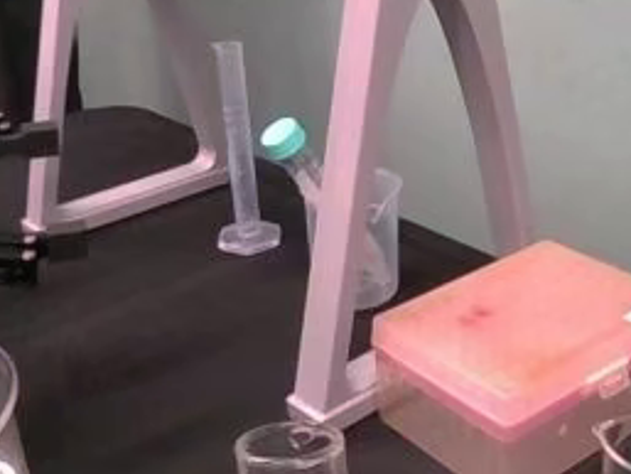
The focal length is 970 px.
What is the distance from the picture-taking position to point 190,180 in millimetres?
703

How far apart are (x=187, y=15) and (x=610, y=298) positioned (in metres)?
0.35

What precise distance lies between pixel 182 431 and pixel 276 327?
9.6 centimetres

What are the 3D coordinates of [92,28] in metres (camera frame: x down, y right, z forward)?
(-0.339, -0.363, 1.536)

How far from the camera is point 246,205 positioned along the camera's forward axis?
0.62 metres

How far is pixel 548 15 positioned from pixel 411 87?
18.4 cm

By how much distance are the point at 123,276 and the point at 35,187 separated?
9.2 cm

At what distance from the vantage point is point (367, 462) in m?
0.43

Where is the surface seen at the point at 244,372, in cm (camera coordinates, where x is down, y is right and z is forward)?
(6.9, -3.7, 50.0)

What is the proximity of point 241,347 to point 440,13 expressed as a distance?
205 mm

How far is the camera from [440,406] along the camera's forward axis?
1.358 ft

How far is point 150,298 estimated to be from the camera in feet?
1.88

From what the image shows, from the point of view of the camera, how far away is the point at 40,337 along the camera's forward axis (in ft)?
1.77

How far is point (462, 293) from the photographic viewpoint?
1.478 ft

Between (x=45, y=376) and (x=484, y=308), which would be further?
(x=45, y=376)

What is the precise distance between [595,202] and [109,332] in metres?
0.49

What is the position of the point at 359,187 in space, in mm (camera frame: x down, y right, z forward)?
(-21, 18, 417)

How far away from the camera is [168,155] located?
30.55 inches

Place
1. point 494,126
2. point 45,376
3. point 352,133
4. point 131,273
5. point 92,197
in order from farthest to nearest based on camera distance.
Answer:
point 92,197
point 131,273
point 45,376
point 494,126
point 352,133

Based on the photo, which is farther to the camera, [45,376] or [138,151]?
[138,151]

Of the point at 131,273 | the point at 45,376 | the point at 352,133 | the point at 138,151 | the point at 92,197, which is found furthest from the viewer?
the point at 138,151

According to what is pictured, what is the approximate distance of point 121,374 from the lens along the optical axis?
1.659 ft

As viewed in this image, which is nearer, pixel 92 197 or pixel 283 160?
pixel 283 160
